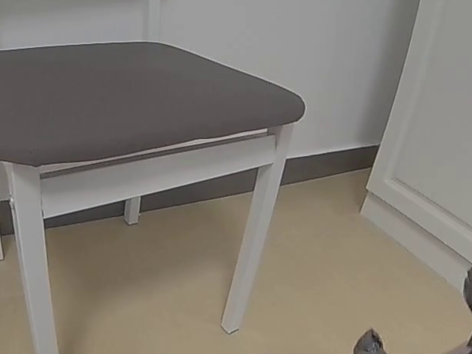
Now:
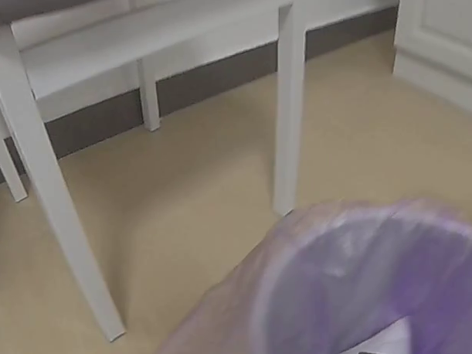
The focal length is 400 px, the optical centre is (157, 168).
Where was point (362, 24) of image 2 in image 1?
[344, 159]
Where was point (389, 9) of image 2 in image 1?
[370, 151]
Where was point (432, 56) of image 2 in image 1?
[397, 205]
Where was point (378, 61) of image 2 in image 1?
[350, 197]
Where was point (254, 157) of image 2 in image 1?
[215, 272]
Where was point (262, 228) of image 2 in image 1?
[208, 339]
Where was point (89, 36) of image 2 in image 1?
[98, 174]
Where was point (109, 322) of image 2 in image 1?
out of view
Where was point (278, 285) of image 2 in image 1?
out of view
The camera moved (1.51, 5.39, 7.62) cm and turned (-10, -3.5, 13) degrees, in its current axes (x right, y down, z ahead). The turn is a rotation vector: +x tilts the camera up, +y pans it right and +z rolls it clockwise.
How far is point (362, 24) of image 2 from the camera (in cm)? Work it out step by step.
Same point in image 1: (344, 159)
Lens distortion: too large to triangulate
Depth ≈ 111.6 cm
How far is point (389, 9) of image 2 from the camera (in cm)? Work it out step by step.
Same point in image 1: (370, 151)
Lens distortion: too large to triangulate
Depth ≈ 114.3 cm
